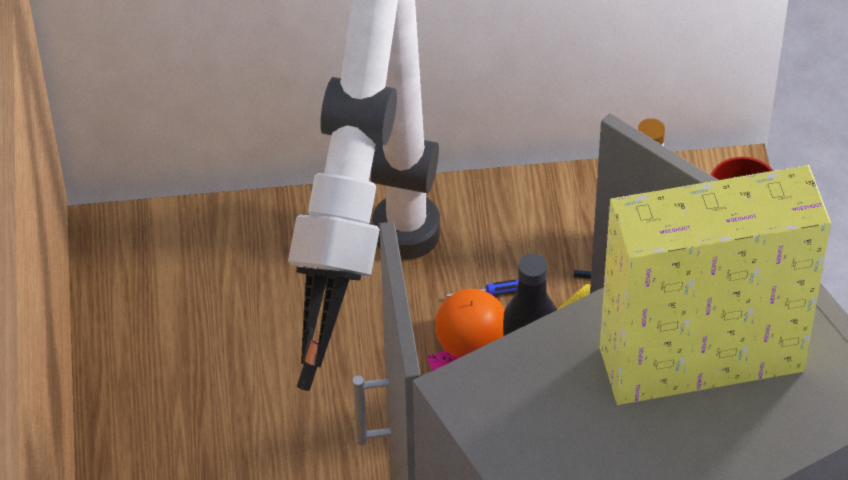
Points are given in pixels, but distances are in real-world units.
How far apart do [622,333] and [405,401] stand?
0.240 m

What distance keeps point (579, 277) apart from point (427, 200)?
20.0cm

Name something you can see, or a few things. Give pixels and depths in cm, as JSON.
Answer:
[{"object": "screwdriver", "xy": [500, 287], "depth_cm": 302.0}, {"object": "battery", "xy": [308, 368], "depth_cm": 265.6}]

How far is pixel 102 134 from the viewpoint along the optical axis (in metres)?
3.059

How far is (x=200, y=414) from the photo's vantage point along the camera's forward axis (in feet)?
9.630

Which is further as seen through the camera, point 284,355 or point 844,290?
point 844,290

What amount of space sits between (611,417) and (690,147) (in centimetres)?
95.0

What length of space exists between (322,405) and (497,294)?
0.247 meters

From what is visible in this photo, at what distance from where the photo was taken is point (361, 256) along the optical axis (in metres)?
2.632

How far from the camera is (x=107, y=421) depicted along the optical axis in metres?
2.931

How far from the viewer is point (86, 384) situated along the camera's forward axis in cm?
296.2

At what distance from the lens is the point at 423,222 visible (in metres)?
3.050

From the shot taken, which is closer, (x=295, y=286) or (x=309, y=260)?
(x=309, y=260)

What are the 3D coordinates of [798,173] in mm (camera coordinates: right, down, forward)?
(311, -55, 2184)

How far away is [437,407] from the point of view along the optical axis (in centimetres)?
230.3

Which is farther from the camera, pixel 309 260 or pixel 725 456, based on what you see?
pixel 309 260

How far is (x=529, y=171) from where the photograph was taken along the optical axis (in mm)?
3142

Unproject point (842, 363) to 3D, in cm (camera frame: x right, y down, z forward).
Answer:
(37.0, 10.9, 232.7)
